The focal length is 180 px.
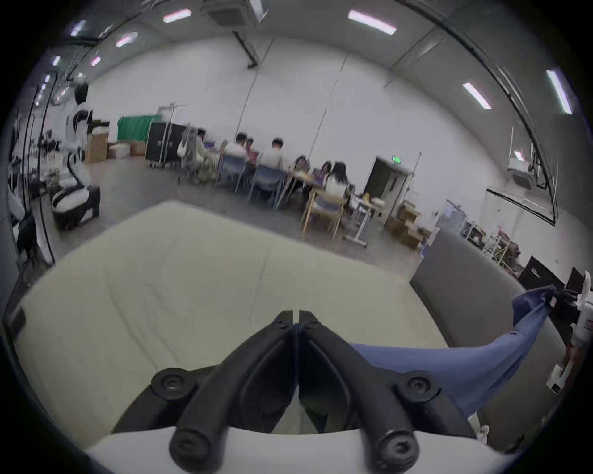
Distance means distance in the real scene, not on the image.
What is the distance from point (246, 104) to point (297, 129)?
197.2cm

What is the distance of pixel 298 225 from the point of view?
3.006 metres

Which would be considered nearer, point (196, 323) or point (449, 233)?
point (196, 323)

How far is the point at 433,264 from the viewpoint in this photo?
1.003m

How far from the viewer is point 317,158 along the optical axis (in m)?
5.245

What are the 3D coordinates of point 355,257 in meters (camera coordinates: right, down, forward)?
(0.900, 0.306, 2.584)

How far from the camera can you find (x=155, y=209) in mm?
937

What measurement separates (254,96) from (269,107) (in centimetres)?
68.9

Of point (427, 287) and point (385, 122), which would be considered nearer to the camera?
point (427, 287)

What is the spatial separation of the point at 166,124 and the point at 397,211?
769.8 centimetres

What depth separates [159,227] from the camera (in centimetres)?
79.3

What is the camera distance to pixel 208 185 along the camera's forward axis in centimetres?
350.0

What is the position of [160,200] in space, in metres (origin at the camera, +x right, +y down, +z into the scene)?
(-2.108, -0.584, 2.143)

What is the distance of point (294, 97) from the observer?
444.6 cm

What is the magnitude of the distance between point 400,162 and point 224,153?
5521 millimetres

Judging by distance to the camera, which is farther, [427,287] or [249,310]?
[427,287]

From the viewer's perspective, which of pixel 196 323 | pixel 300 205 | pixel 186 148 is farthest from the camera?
pixel 300 205

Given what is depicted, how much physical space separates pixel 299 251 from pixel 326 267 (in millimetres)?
197

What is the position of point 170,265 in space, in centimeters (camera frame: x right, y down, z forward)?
(-53.1, 11.6, 60.7)

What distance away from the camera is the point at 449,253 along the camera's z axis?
878 millimetres

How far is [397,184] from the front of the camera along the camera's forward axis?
5.720 m

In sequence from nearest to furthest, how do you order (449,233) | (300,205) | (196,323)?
(196,323) → (449,233) → (300,205)

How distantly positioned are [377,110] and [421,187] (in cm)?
322.3
